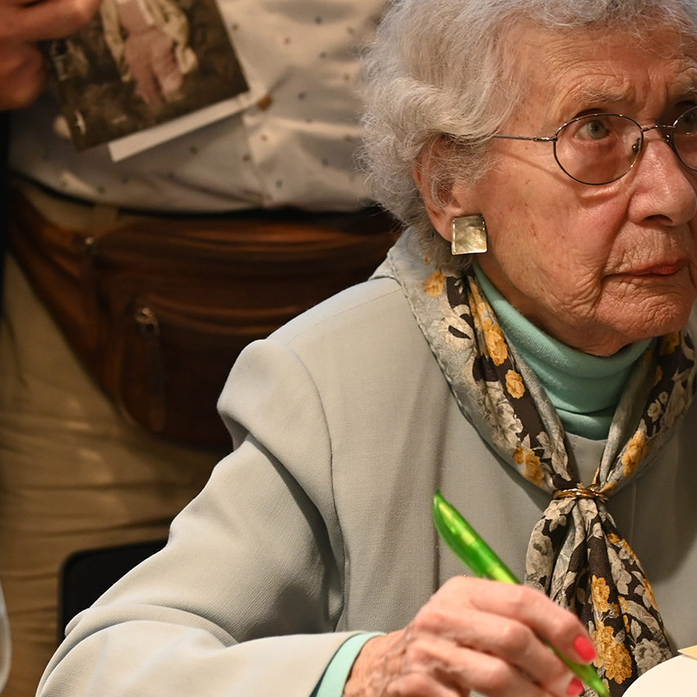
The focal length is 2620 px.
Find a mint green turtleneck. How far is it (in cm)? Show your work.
Position in the image: (565, 367)
Edge pixels: (473, 274), (616, 412)
Size in pixels = √((616 - 473)² + (412 - 274)²) = 199 px
Physical size ≈ 10.9 cm
Distance = focal length × physical size / size in pixels = 2620 × 10.9 / 199 = 143.5 cm
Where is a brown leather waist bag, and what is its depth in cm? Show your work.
Position in the image: (186, 298)
Edge pixels: (54, 320), (381, 259)
Size in pixels = √((381 - 54)² + (320 - 259)²) = 333 px
Physical size ≈ 20.8 cm
Distance = focal length × physical size / size in pixels = 2620 × 20.8 / 333 = 163.7 cm
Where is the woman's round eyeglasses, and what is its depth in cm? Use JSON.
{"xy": [626, 139], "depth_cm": 141.4}
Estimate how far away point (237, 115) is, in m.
1.626
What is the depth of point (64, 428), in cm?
168.4
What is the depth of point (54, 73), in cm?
158.9
